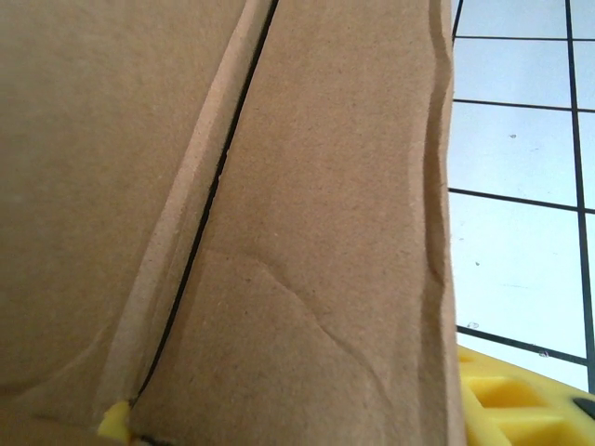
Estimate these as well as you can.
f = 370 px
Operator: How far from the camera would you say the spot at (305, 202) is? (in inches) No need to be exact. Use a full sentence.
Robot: The spot at (305, 202) lies at roughly 3 inches from the camera.
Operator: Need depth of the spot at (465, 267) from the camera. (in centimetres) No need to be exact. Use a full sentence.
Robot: The spot at (465, 267) sits 22 centimetres from the camera.
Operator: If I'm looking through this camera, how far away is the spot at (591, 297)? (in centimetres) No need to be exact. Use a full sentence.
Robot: The z-distance from the camera to the spot at (591, 297) is 20 centimetres.
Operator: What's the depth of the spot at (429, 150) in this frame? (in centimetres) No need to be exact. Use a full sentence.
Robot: The depth of the spot at (429, 150) is 7 centimetres.
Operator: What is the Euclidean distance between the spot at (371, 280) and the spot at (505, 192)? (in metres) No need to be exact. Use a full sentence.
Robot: Going straight from the spot at (371, 280) to the spot at (505, 192) covers 0.23 metres.
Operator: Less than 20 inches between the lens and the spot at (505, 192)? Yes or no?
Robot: yes
